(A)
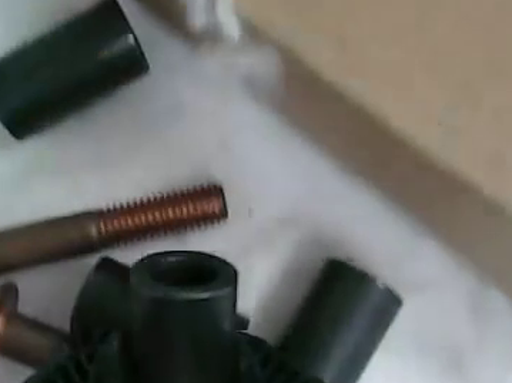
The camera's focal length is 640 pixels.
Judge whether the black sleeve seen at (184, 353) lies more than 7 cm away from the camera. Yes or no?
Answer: Yes
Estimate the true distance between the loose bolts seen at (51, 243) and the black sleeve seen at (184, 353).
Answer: Approx. 4.4 cm
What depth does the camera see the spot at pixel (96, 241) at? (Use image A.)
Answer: Approx. 13.5 cm
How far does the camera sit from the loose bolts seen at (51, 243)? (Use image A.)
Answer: Approx. 13.4 cm
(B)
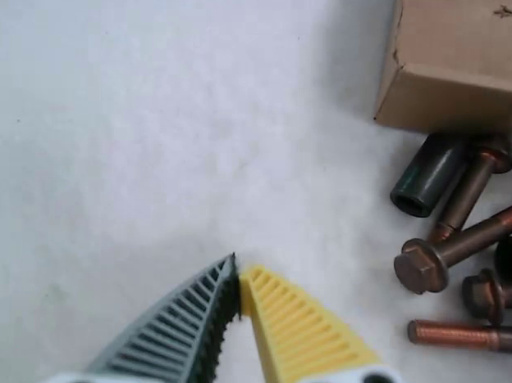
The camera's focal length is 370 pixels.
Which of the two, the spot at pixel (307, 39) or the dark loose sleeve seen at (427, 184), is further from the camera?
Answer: The spot at pixel (307, 39)
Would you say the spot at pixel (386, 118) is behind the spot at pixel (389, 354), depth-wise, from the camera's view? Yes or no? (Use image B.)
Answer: Yes
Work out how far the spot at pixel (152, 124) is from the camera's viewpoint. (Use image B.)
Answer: Approx. 19.1 cm
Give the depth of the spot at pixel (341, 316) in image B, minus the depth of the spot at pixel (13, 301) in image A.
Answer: 2.4 cm
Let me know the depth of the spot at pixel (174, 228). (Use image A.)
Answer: Approx. 13.8 cm
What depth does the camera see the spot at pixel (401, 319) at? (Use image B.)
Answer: Approx. 15.4 cm
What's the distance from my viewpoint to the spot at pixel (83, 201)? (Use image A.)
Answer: Approx. 14.4 cm
